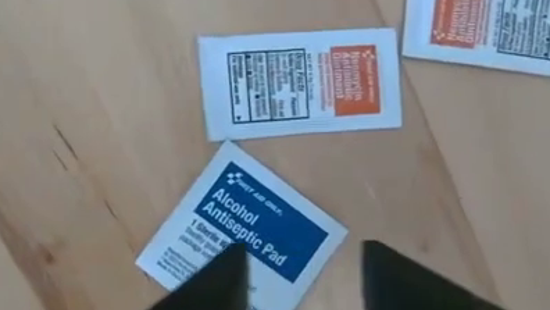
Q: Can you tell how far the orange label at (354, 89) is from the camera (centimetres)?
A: Roughly 14.5 cm from the viewpoint.
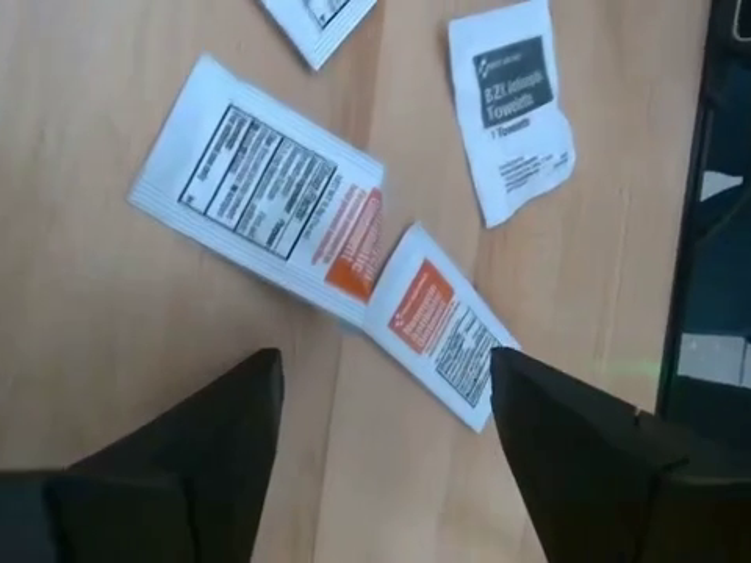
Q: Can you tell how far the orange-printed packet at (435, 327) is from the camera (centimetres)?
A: Roughly 13.8 cm from the viewpoint.
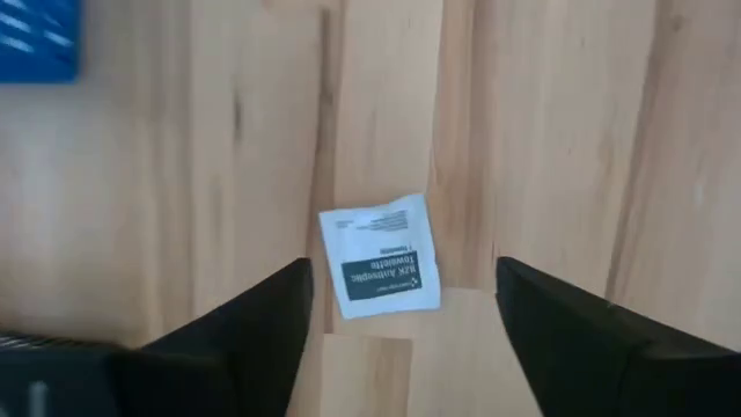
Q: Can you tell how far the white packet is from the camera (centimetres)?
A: Roughly 17.9 cm from the viewpoint.
